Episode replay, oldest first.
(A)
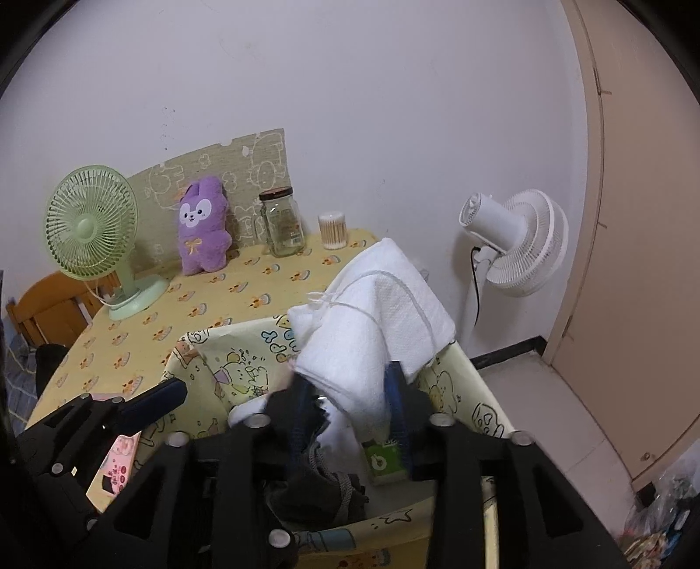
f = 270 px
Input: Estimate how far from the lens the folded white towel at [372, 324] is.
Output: 0.108m
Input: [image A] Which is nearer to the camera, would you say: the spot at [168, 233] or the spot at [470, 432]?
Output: The spot at [470, 432]
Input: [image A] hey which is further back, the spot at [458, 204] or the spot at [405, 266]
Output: The spot at [458, 204]
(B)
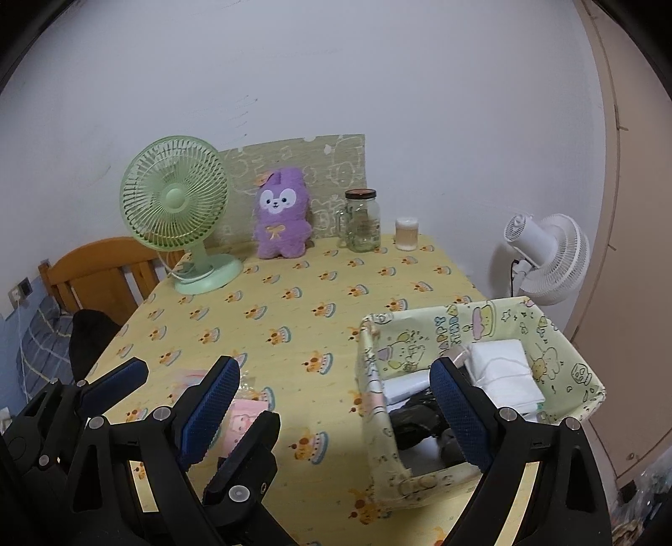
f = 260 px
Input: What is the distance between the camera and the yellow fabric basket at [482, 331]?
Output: 0.237m
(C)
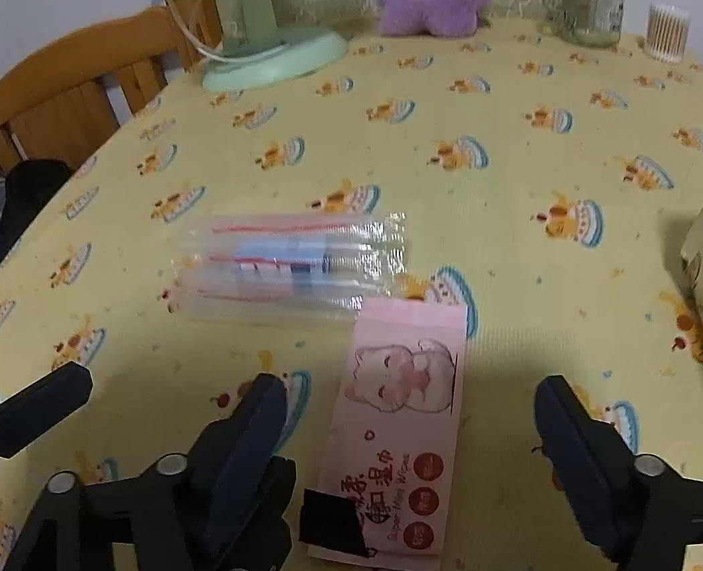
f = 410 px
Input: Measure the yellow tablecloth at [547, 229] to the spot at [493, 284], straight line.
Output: 0.045m
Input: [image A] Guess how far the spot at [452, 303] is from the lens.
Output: 0.849m
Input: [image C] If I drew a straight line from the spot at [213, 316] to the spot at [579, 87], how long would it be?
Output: 0.327m
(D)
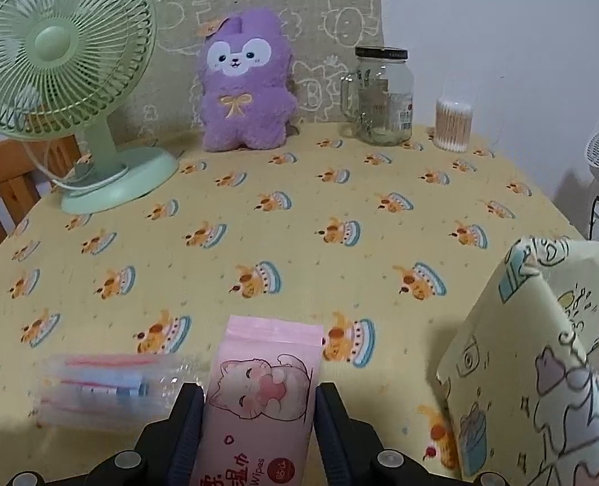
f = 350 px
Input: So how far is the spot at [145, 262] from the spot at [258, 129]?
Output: 0.258m
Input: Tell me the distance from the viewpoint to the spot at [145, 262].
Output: 0.272m
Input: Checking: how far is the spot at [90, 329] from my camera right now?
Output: 0.211m
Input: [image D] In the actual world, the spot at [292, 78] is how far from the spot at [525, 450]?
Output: 0.558m
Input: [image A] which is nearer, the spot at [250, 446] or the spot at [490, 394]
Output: The spot at [250, 446]
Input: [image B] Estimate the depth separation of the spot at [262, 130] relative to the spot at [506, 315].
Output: 0.313m
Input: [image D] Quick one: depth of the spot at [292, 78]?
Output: 0.523m
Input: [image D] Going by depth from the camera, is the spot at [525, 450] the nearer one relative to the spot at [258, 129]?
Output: Yes
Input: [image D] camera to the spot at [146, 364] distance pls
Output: 0.172m
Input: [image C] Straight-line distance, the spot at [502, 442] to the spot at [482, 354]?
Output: 0.034m
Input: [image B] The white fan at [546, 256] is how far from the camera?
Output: 0.531m
